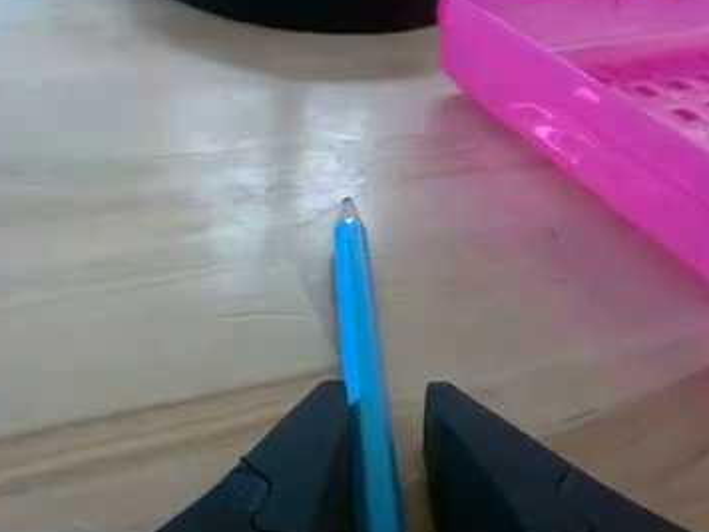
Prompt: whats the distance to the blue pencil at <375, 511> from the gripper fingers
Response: 0.030 meters

